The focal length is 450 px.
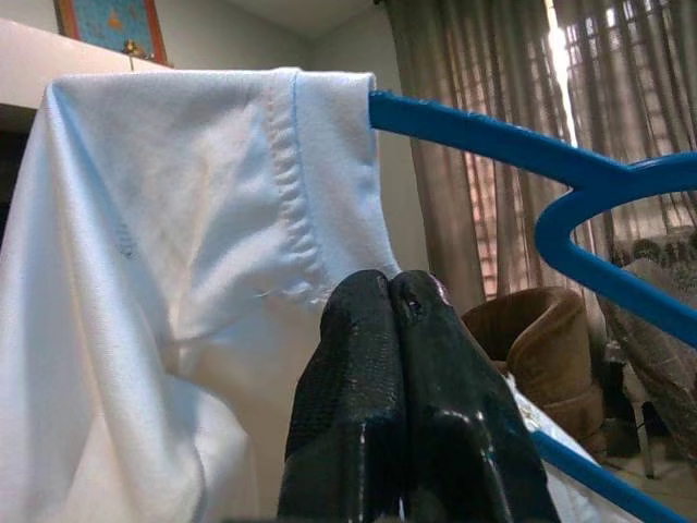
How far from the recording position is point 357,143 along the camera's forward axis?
11.2cm

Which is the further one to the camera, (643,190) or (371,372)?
(643,190)

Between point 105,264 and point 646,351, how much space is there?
88.7 cm

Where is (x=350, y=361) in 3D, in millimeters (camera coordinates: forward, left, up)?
(63, 0, -14)

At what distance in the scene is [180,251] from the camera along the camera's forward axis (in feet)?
0.424

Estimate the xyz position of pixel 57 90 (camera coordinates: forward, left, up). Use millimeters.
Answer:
(135, 91, 53)

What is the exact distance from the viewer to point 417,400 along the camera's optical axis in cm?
5.8

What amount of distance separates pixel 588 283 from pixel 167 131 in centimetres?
13.3

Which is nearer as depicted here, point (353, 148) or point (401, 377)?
point (401, 377)

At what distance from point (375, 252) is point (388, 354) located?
0.054 m

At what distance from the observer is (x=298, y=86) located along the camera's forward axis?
11.3cm

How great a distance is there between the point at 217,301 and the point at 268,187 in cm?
3.5

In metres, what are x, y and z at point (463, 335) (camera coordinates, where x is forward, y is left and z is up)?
(0.068, -0.017, -0.011)

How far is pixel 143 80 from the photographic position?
0.411ft

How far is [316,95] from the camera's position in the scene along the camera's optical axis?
113 mm

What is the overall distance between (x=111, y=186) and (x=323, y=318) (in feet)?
0.304

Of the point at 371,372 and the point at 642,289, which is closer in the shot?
the point at 371,372

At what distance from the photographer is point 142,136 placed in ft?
0.419

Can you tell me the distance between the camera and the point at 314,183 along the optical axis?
0.115 m

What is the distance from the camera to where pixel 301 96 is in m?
0.113

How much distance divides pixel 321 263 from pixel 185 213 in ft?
0.149
